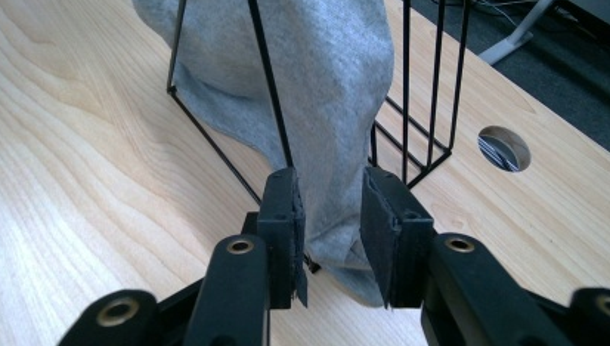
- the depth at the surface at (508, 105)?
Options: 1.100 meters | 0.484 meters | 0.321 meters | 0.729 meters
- 0.321 meters
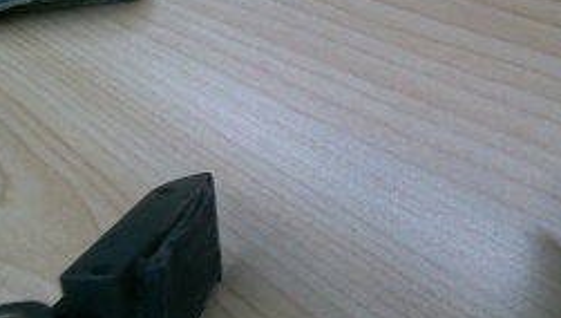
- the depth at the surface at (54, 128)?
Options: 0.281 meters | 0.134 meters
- 0.134 meters
